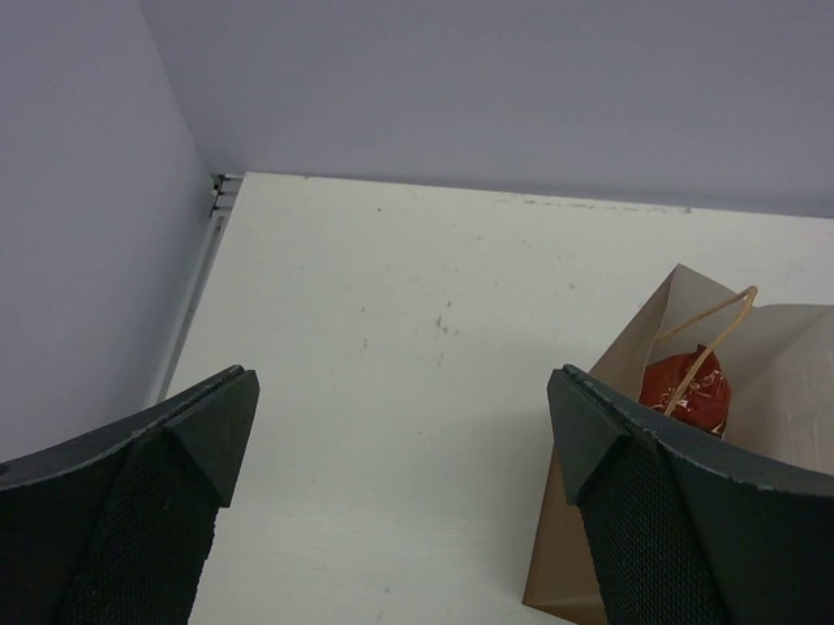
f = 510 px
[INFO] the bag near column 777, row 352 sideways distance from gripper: Right by 26 cm
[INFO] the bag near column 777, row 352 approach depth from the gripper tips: 13 cm
